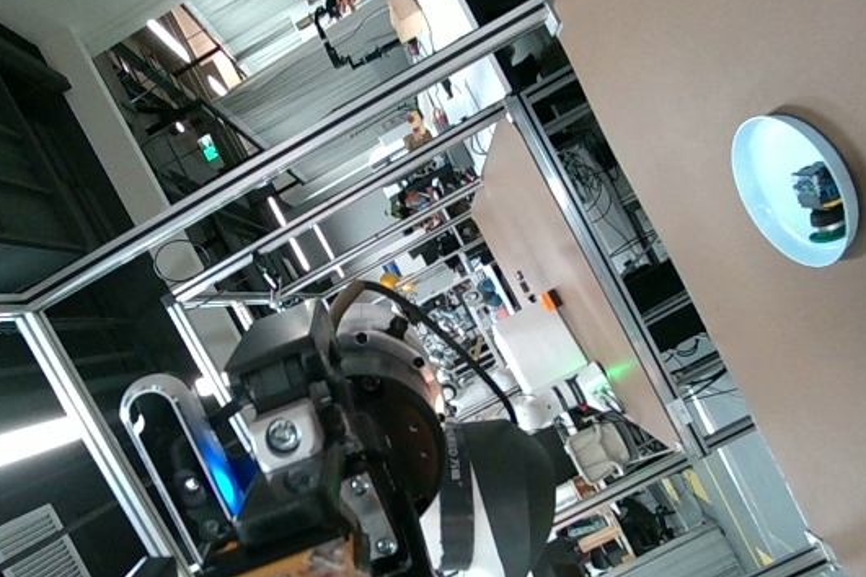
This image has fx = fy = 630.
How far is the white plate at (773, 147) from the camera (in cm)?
69.6
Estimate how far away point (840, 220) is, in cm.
64.2
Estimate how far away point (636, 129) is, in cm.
104.3
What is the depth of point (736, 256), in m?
0.934
